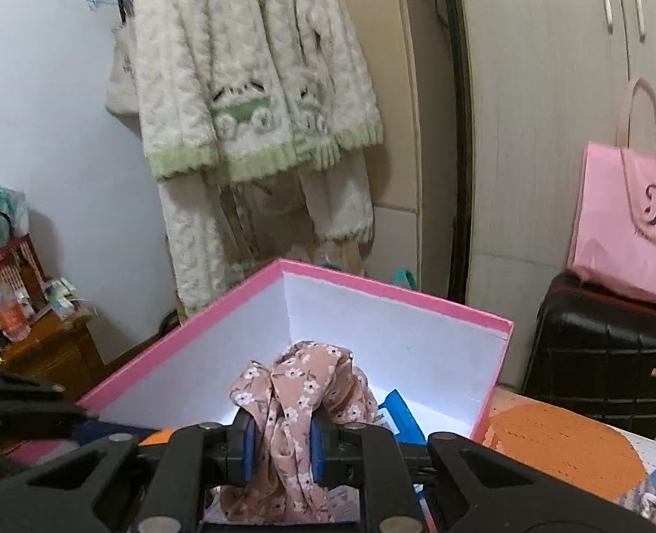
Does the blue packet at pixel column 403, row 415 or the floral cloth at pixel column 296, row 404 sit farther from the camera? Tell me briefly.
Farther: the blue packet
Does point column 444, row 460 or point column 377, row 153 sit farther from the camera? Tell me briefly.
Farther: point column 377, row 153
Does point column 413, row 508 or point column 309, row 254 sit farther from the camera? Tell me briefly.
Farther: point column 309, row 254
Does point column 466, row 102 or point column 302, row 216 sit farther from the camera? Tell me briefly.
Farther: point column 302, row 216
